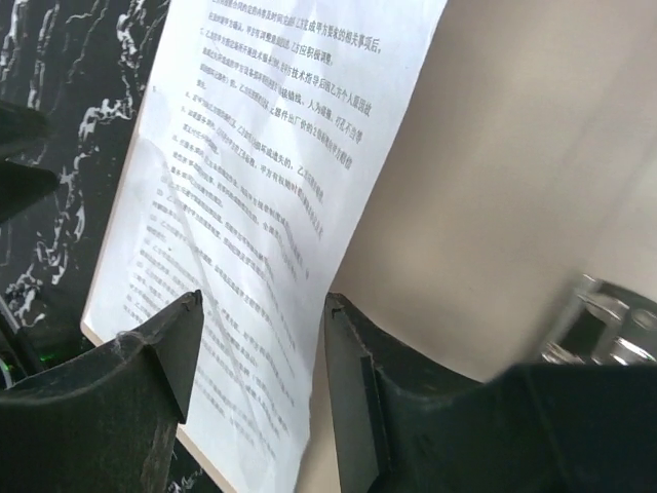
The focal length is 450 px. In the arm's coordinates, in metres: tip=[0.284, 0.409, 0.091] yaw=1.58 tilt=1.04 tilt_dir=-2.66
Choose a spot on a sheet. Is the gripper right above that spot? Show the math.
Sheet: pixel (283, 77)
Where the gripper would land: (355, 289)
Gap right in the picture: about -0.033 m
Gap up in the picture: about 0.102 m
Picture right, in the arm's axes = (cos(yaw), sin(yaw)) = (cos(1.58), sin(1.58)) = (-0.009, 1.000)
Picture up, in the arm's axes = (-sin(yaw), cos(yaw)) = (-1.000, -0.009)
Move = gap right * picture right + gap up * picture up = -0.033 * (-0.009, 1.000) + 0.102 * (-1.000, -0.009) = (-0.102, -0.034) m
New position = tip + move = (0.284, 0.409) + (-0.102, -0.034) = (0.182, 0.375) m
Distance to move = sqrt((-0.102)^2 + (-0.034)^2) = 0.108 m
Lined up (within 0.02 m)? 0.108 >= 0.02, so no
